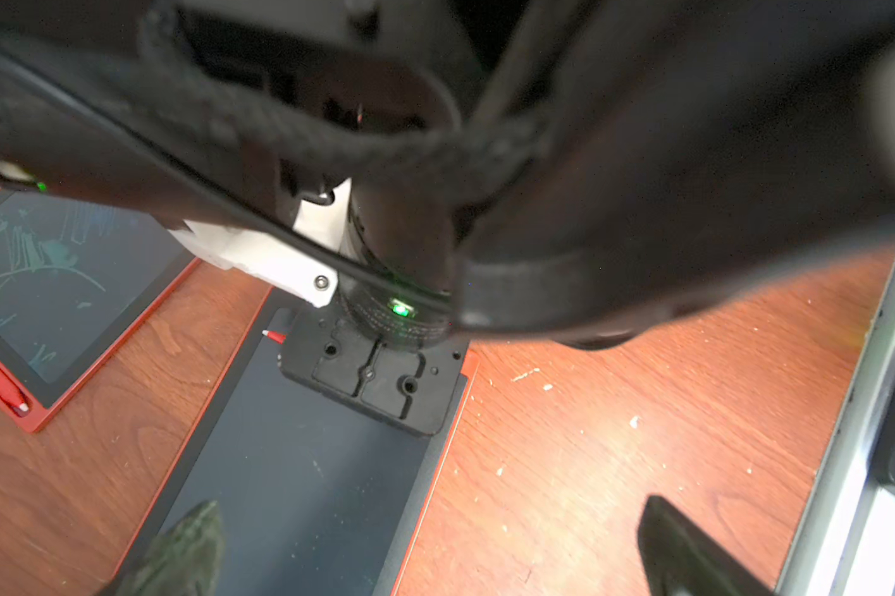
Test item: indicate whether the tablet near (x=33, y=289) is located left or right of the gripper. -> Left.
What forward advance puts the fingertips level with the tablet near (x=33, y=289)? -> 17.2 cm.
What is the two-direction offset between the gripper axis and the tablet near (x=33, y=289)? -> 25.5 cm left, then 4.3 cm down.
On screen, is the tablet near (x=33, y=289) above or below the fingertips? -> Above.
